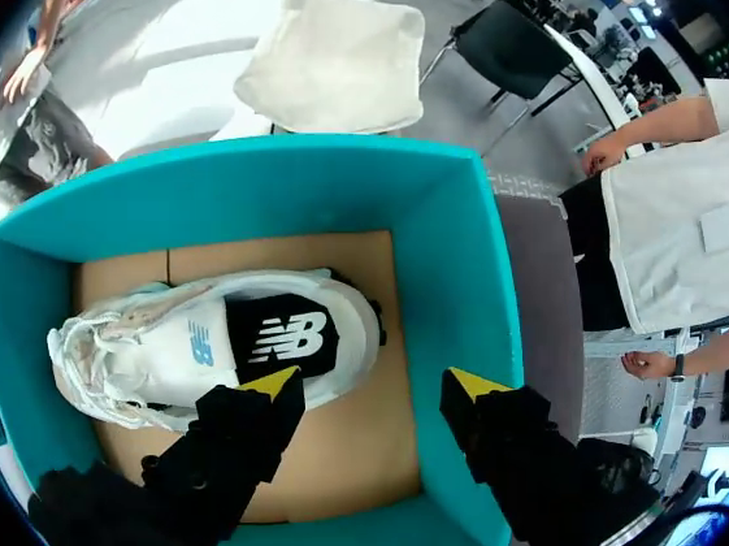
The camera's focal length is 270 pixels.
The camera's distance to the sneaker @ (200,339) comes out to 0.13 metres.
Given point (576,364) and point (198,247), the farther one from the lens is point (576,364).
In the real scene, the sneaker @ (200,339) and point (216,178) are separated by 0.09 metres, point to point.
Point (187,73) lies at roughly 0.22 metres from the camera.
